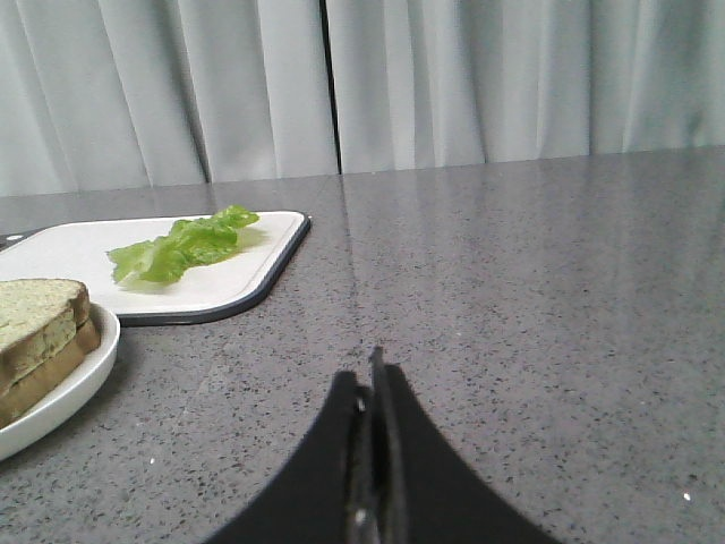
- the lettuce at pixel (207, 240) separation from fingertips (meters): 0.403
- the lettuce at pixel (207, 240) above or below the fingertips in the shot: above
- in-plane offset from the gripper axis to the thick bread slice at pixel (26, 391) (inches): left by 7.2 / down by 4.1
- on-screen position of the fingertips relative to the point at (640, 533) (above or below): above
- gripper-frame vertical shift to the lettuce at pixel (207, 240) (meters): down by 0.087
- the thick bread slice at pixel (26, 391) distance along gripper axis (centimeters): 16.0
